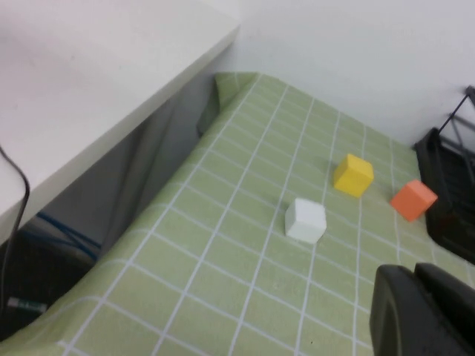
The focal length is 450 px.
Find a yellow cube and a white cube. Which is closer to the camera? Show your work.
Yellow cube: at (352, 174), depth ≈ 57.1 cm
White cube: at (305, 219), depth ≈ 45.5 cm
Comparison: 45.5 < 57.1
Answer: white cube
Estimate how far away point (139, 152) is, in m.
0.958
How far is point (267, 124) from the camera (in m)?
0.655
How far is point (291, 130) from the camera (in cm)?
67.1
